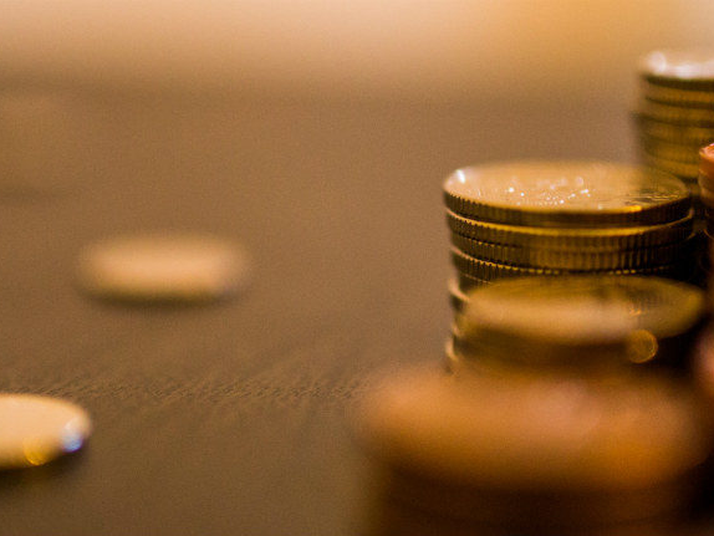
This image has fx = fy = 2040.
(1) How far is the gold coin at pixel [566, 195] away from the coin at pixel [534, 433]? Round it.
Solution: 2 inches
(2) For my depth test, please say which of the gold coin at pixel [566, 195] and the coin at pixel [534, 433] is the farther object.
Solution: The gold coin
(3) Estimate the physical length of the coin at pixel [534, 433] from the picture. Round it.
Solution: 1 inch
